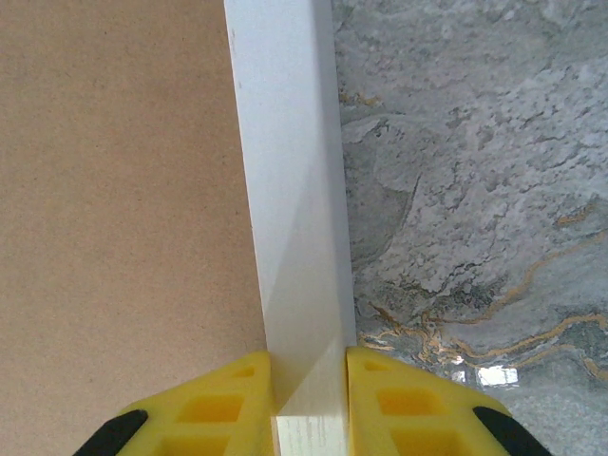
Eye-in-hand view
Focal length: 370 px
fingertip-to-white strip near (281, 38) distance: 0.077 m
